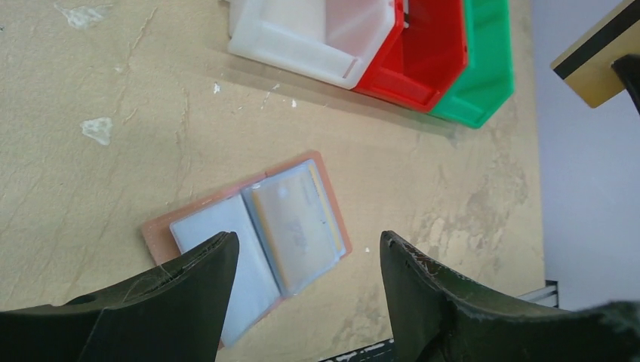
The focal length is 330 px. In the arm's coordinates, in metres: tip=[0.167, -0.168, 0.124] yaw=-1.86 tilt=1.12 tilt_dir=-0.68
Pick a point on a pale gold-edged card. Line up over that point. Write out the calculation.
Pale gold-edged card: pixel (298, 226)
Where the gripper would land: (214, 235)
Offset right in the picture ~ 0.065 m
Offset up in the picture ~ 0.008 m
Picture right, in the arm's axes = (cos(yaw), sin(yaw)) = (cos(-1.86), sin(-1.86)) = (-0.285, -0.958)
Picture up, in the arm's axes = (-sin(yaw), cos(yaw)) = (0.958, -0.285)
Move = offset right * picture right + offset up * picture up = 0.065 * (-0.285, -0.958) + 0.008 * (0.958, -0.285) = (-0.011, -0.065) m
Goal = tip + move = (0.167, -0.168) + (-0.011, -0.065) = (0.156, -0.233) m
Distance to move = sqrt((-0.011)**2 + (-0.065)**2) = 0.066 m
Already lined up (within 0.02 m)? 0.066 >= 0.02, so no
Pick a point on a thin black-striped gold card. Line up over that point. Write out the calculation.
Thin black-striped gold card: pixel (592, 64)
Where the gripper would land: (214, 235)
Offset right in the picture ~ 0.228 m
Offset up in the picture ~ 0.137 m
Picture right, in the arm's axes = (cos(yaw), sin(yaw)) = (cos(-1.86), sin(-1.86)) = (-0.285, -0.958)
Picture up, in the arm's axes = (-sin(yaw), cos(yaw)) = (0.958, -0.285)
Move = offset right * picture right + offset up * picture up = 0.228 * (-0.285, -0.958) + 0.137 * (0.958, -0.285) = (0.066, -0.257) m
Goal = tip + move = (0.167, -0.168) + (0.066, -0.257) = (0.233, -0.425) m
Distance to move = sqrt(0.066**2 + (-0.257)**2) = 0.265 m
Already lined up (within 0.02 m)? 0.265 >= 0.02, so no
